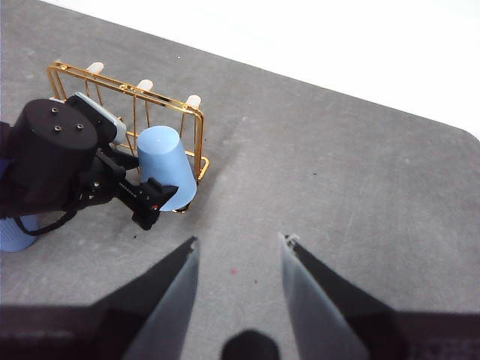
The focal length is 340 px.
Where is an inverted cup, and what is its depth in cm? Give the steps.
Location: (166, 172)
Edge pixels: (140, 178), (188, 160)
Size in the image = sqrt((188 - 140)^2 + (178 - 160)^2) = 51 px
Actual size ≈ 6.9 cm
Distance = focal length * actual size / size in the image = 340 * 6.9 / 51 = 46.0 cm
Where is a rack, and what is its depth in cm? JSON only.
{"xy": [128, 88], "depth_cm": 46.1}
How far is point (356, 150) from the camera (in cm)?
71.1
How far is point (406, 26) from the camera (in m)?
0.678
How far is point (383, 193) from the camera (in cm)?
64.9
